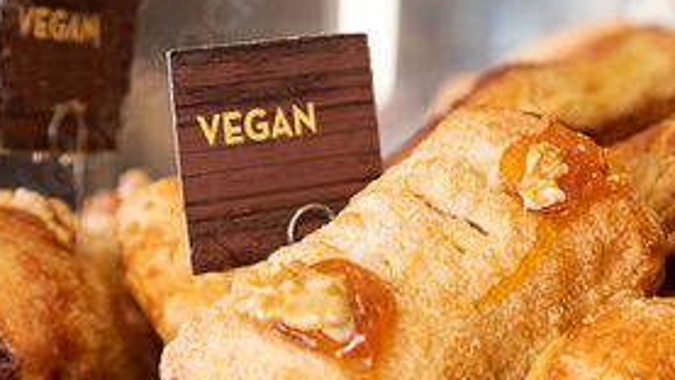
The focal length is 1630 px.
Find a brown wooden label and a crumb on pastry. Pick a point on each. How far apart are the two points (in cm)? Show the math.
Brown wooden label: pixel (269, 140), depth ~ 42.9 cm
Crumb on pastry: pixel (296, 298), depth ~ 35.2 cm
Difference across the image ~ 4.1 cm
Depth difference = 42.9 - 35.2 = 7.7 cm
Distance = sqrt(difference across the image**2 + depth difference**2) = sqrt(4.1**2 + 7.7**2) = 8.7 cm
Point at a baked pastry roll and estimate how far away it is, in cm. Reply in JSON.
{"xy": [405, 332], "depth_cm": 36.0}
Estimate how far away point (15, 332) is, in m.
0.44
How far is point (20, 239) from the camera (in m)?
0.45
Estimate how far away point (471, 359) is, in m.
0.36
